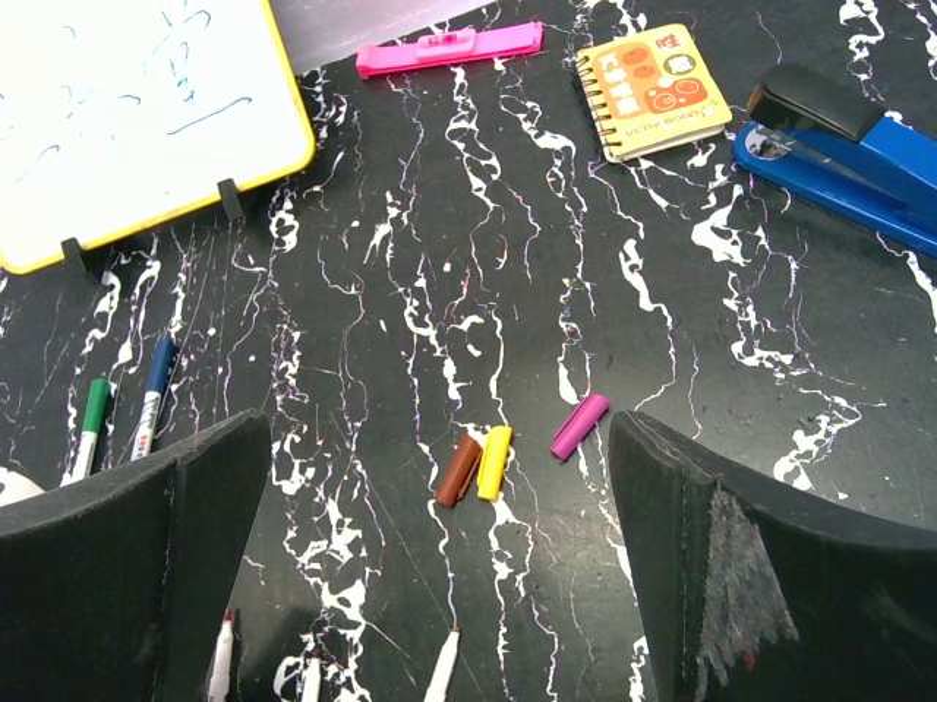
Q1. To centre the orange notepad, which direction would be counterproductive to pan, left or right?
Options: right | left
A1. left

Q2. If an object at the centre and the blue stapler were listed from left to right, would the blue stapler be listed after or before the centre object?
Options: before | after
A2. after

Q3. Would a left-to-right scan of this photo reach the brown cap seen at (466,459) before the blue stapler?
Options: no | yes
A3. yes

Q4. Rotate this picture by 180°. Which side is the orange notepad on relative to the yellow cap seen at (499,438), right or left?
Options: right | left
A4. left

